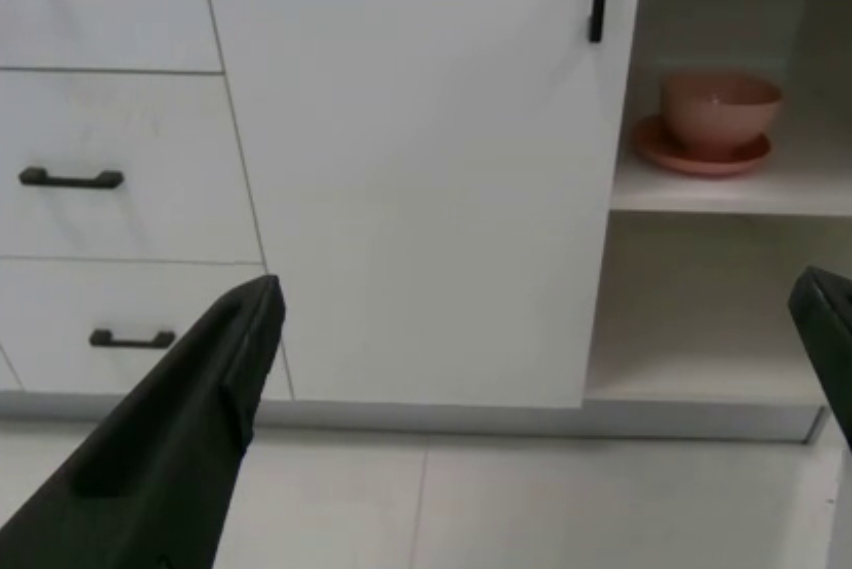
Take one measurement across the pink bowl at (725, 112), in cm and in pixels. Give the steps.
Actual size ≈ 13.1 cm
Opposite edges: (662, 112), (777, 112)
Apparent size = 777 - 662 = 115 px
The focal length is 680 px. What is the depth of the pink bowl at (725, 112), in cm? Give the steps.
Distance from the camera = focal length × actual size / apparent size = 680 × 13.1 / 115 = 77.5 cm
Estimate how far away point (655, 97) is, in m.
1.040
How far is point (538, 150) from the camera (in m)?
0.703
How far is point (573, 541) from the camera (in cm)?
87.4
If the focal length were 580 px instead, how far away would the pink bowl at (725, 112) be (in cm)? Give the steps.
Distance from the camera = focal length × actual size / apparent size = 580 × 13.1 / 115 = 66.1 cm
